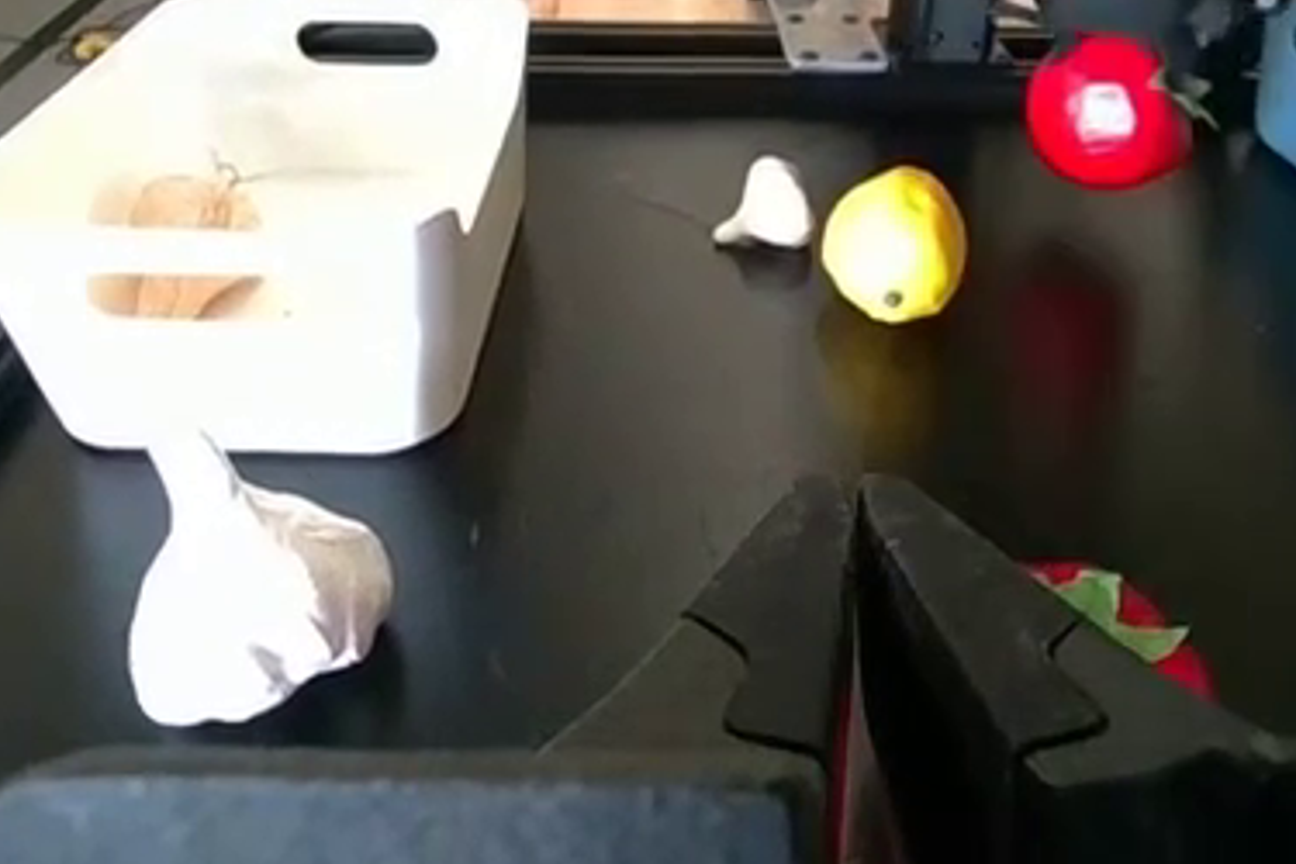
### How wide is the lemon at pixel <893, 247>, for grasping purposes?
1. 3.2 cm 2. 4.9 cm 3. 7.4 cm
2.

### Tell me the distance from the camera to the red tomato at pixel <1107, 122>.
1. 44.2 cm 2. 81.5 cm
1.

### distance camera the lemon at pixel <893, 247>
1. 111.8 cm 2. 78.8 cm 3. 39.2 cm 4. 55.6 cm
3.

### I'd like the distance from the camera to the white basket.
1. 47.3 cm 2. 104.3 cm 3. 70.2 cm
1.

